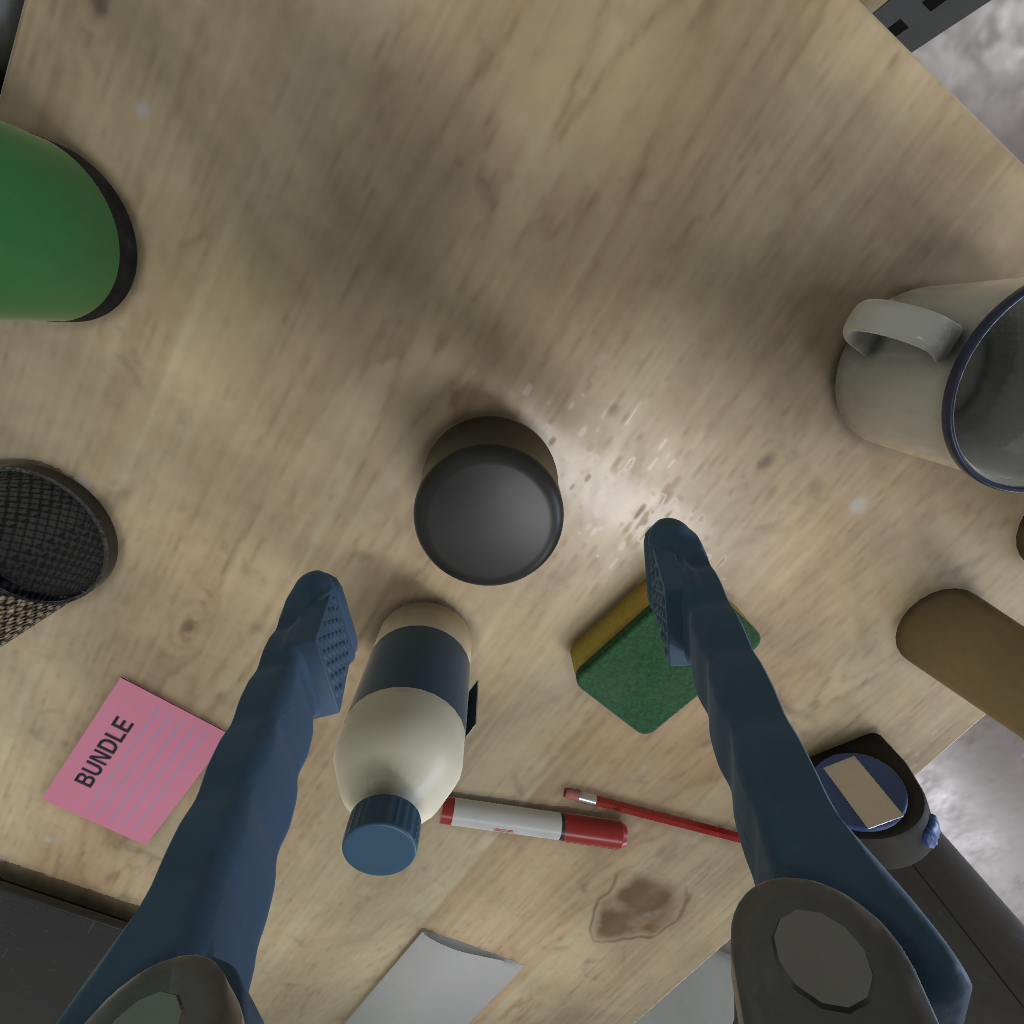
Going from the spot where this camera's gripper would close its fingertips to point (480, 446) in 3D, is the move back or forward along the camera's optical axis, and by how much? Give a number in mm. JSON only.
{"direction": "forward", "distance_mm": 46}

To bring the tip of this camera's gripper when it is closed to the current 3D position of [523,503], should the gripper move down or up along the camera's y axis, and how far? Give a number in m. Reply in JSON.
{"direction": "up", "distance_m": 0.030}

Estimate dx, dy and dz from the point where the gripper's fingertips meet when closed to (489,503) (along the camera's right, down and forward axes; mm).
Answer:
(-5, -30, 50)

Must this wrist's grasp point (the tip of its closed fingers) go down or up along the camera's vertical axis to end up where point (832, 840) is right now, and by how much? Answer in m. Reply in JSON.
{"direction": "down", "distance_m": 0.018}

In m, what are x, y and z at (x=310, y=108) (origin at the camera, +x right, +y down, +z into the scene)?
(-0.090, -0.180, 0.229)

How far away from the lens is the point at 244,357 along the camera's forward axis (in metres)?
0.26

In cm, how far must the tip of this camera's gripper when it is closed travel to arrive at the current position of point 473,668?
17.6

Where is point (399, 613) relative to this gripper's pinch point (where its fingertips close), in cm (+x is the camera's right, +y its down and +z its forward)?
(-6.2, 3.4, 12.9)

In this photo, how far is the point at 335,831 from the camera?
0.38 meters

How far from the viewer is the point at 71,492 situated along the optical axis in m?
0.28

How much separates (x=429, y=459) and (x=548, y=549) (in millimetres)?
76

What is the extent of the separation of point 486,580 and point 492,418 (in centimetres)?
8.7

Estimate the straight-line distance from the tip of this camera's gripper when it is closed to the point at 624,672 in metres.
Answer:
0.16

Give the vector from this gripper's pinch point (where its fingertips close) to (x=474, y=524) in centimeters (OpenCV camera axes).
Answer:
(-1.1, -2.1, 5.3)

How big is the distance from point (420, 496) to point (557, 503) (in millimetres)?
61

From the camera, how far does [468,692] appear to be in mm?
280

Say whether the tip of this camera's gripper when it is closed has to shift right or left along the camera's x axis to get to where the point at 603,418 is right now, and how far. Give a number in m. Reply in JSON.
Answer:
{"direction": "right", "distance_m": 0.055}

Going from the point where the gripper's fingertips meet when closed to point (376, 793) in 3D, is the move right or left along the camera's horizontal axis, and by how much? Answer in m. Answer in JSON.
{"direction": "left", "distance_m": 0.049}

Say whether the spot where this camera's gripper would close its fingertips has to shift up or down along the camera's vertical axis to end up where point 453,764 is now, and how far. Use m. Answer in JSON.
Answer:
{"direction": "down", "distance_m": 0.085}

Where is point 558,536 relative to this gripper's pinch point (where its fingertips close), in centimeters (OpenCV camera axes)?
(2.7, -1.5, 6.0)
